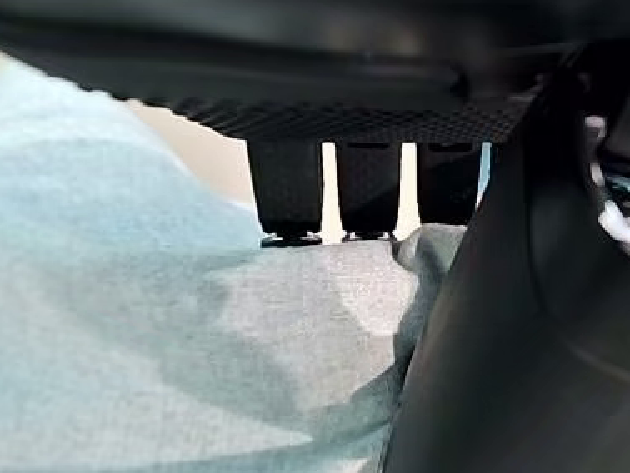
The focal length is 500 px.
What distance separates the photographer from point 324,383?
9.6cm

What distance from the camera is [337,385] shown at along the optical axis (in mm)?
95

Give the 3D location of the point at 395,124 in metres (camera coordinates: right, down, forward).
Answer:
(0.013, -0.019, 0.081)

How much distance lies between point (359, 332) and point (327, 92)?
0.051 m

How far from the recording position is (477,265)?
0.241 feet

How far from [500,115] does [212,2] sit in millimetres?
44

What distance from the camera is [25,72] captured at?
163 mm

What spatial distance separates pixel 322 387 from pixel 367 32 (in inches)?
2.55

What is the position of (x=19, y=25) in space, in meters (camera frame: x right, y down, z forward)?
(-0.031, -0.023, 0.060)

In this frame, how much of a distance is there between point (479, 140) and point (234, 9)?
4.8 cm

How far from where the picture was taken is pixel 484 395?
74 millimetres

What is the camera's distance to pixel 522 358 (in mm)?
66

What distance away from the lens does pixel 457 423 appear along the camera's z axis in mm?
81

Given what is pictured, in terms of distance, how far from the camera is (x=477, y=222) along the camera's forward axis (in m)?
0.075

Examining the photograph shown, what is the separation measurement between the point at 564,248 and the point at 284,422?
0.061 metres

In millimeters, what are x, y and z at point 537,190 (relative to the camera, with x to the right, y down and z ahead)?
(28, -6, 60)

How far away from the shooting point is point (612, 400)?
5.9cm
